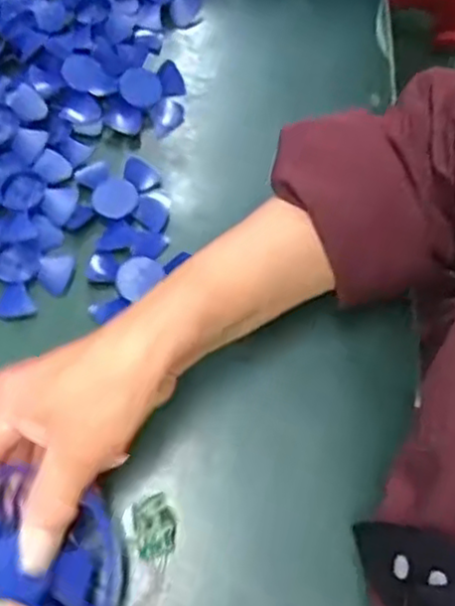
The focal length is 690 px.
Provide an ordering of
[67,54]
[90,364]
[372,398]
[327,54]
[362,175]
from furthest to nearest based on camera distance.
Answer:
1. [327,54]
2. [67,54]
3. [372,398]
4. [362,175]
5. [90,364]

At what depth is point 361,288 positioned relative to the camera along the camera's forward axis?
421mm

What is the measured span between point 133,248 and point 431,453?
0.734ft

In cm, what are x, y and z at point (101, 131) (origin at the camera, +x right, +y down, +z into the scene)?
(-9.4, -12.8, 49.2)

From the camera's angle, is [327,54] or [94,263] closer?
[94,263]

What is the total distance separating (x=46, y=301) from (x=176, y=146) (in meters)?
0.149

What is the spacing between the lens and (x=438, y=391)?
0.335 m

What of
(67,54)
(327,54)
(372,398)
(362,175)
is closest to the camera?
(362,175)

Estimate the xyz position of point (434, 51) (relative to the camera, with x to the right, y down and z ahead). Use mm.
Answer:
(413, -510, 1374)

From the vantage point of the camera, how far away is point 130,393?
0.345 metres

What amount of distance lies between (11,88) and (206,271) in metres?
0.247

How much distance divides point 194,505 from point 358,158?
21.9 centimetres

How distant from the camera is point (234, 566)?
406 millimetres

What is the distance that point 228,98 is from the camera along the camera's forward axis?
530 mm

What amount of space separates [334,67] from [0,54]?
0.883 feet

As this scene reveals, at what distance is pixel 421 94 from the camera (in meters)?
0.398

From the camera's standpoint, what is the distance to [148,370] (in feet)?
1.130

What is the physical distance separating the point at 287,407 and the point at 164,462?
8.0cm

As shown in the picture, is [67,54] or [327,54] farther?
[327,54]

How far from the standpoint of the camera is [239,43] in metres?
0.550

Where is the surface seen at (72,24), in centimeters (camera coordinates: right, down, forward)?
(-12.3, -22.0, 51.2)

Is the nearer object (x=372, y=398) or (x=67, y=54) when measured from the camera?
(x=372, y=398)

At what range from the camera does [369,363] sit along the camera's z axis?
17.07 inches
